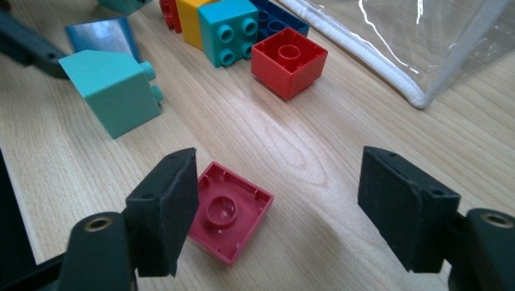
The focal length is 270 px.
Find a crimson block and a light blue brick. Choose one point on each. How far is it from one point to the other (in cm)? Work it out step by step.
Crimson block: pixel (288, 57), depth ≈ 15.7 cm
Light blue brick: pixel (227, 17), depth ≈ 15.0 cm
Difference in the image plane ≈ 4.1 cm
Depth difference = 15.7 − 15.0 = 0.7 cm
Straight-line distance = √(difference in the image plane² + depth difference²) = √(4.1² + 0.7²) = 4.2 cm
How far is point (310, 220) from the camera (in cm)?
11.9
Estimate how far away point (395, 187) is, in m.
0.074
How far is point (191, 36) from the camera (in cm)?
17.8
